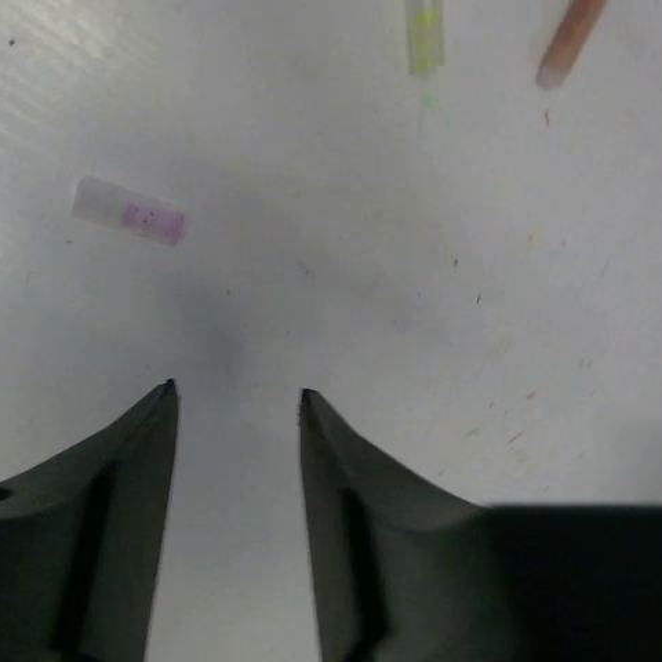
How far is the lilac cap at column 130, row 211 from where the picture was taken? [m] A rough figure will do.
0.20 metres
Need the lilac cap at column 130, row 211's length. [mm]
42 millimetres
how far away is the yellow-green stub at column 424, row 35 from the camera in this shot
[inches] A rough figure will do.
8 inches
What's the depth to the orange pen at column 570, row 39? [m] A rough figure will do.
0.23 metres
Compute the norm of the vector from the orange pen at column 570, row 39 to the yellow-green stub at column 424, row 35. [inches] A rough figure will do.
3 inches
